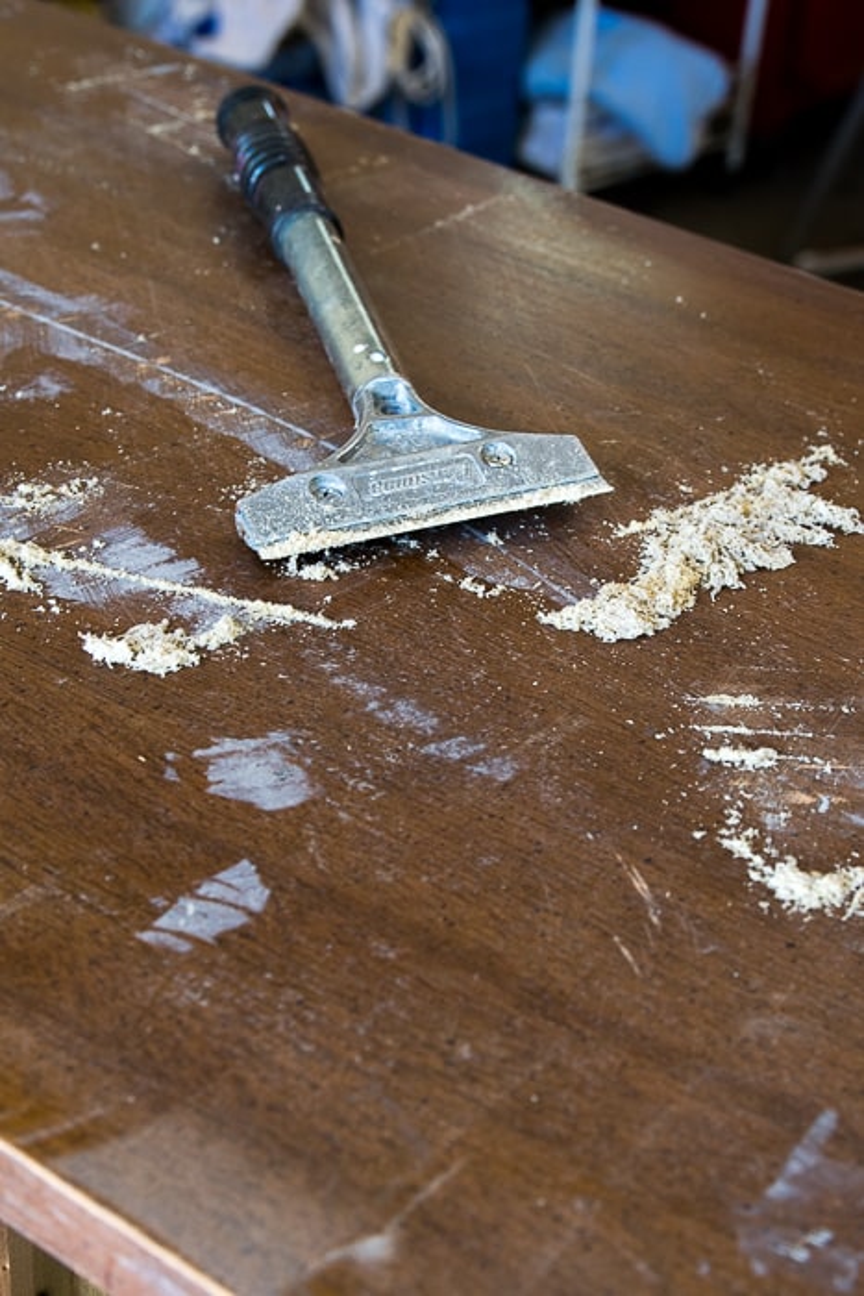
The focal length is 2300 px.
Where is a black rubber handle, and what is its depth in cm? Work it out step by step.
Location: (271, 158)
Endpoints: (237, 89), (337, 232)
Size in the image = sqrt((337 - 237)^2 + (232 - 89)^2) = 174 px
Actual size ≈ 6.1 cm
Distance = focal length * actual size / size in the image = 2300 * 6.1 / 174 = 80.6 cm
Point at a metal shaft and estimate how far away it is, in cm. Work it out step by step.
Location: (335, 302)
Endpoints: (296, 215), (372, 382)
Size in the image = sqrt((372 - 296)^2 + (382 - 215)^2) = 183 px
Actual size ≈ 5.9 cm
Distance = focal length * actual size / size in the image = 2300 * 5.9 / 183 = 74.2 cm
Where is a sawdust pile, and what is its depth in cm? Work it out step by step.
Location: (161, 645)
Endpoints: (86, 650), (243, 634)
Size in the image = sqrt((243 - 86)^2 + (650 - 634)^2) = 158 px
Actual size ≈ 4.3 cm
Distance = focal length * actual size / size in the image = 2300 * 4.3 / 158 = 62.6 cm
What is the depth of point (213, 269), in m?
0.804
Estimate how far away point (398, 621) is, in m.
0.635
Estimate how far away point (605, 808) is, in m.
0.580
